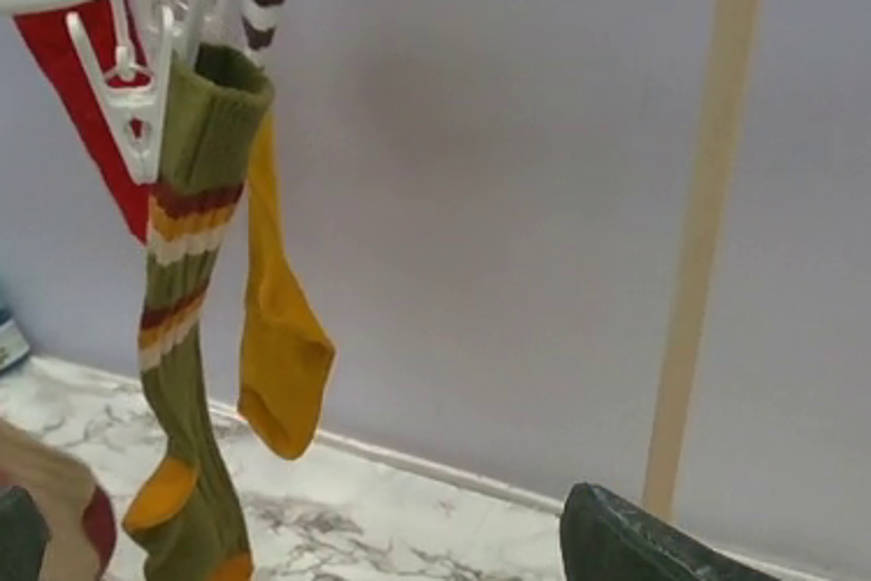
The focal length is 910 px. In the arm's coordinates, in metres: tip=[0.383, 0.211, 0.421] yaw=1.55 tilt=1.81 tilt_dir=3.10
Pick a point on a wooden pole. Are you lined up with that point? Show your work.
Wooden pole: at (728, 80)
Going straight down, the gripper lands: below the image
Error right in the image ≈ 0.125 m
Error up in the image ≈ 0.157 m
Image right, in the arm's axes = (cos(yaw), sin(yaw)) = (cos(1.55), sin(1.55)) = (0.021, 1.000)
Image up, in the arm's axes = (-sin(yaw), cos(yaw)) = (-1.000, 0.021)
Move = error right * image right + error up * image up = 0.125 * (0.021, 1.000) + 0.157 * (-1.000, 0.021) = (-0.154, 0.128) m
Target = tip + move = (0.383, 0.211) + (-0.154, 0.128) = (0.229, 0.339) m
Distance to move = sqrt((-0.154)^2 + 0.128^2) = 0.200 m
Lined up (within 0.02 m)? 0.200 >= 0.02, so no
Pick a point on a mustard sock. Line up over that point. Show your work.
Mustard sock: at (289, 396)
Going straight down, the gripper lands: below the image
Error right in the image ≈ -0.033 m
Error up in the image ≈ 0.268 m
Image right, in the arm's axes = (cos(yaw), sin(yaw)) = (cos(1.55), sin(1.55)) = (0.021, 1.000)
Image up, in the arm's axes = (-sin(yaw), cos(yaw)) = (-1.000, 0.021)
Move = error right * image right + error up * image up = -0.033 * (0.021, 1.000) + 0.268 * (-1.000, 0.021) = (-0.269, -0.027) m
Target = tip + move = (0.383, 0.211) + (-0.269, -0.027) = (0.114, 0.184) m
Distance to move = sqrt((-0.269)^2 + (-0.027)^2) = 0.270 m
Lined up already (within 0.02 m)? 0.270 >= 0.02, so no
